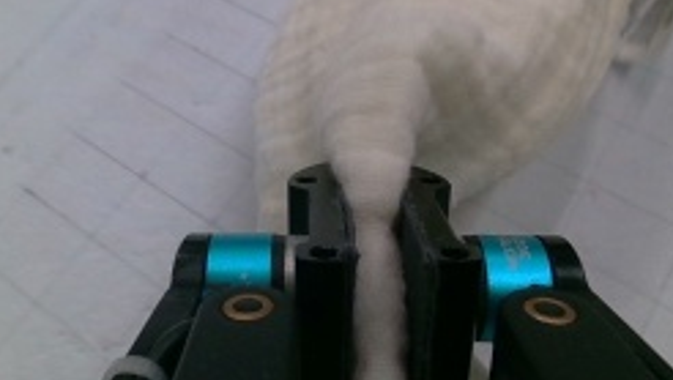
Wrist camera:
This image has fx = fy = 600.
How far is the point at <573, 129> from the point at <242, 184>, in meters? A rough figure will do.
0.09 m

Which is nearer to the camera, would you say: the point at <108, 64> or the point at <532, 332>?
the point at <532, 332>

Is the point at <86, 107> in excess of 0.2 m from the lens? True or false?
false

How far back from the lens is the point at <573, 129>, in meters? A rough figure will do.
0.15 m

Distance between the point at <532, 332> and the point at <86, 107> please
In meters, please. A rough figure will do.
0.14 m

